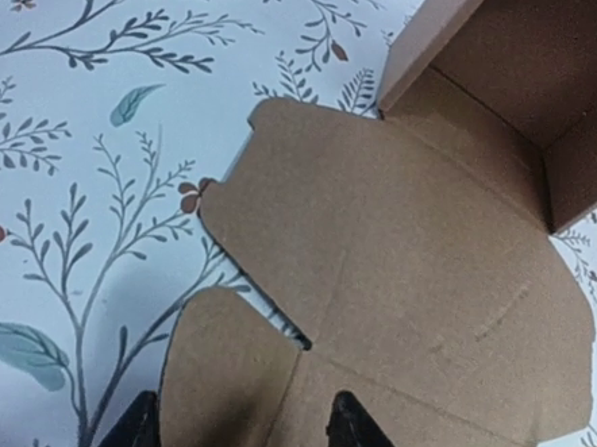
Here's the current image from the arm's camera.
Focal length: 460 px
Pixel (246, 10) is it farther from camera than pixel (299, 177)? yes
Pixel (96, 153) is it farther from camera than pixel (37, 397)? yes
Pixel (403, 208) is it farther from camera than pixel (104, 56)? yes
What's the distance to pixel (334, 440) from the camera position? I'd estimate 0.099m.
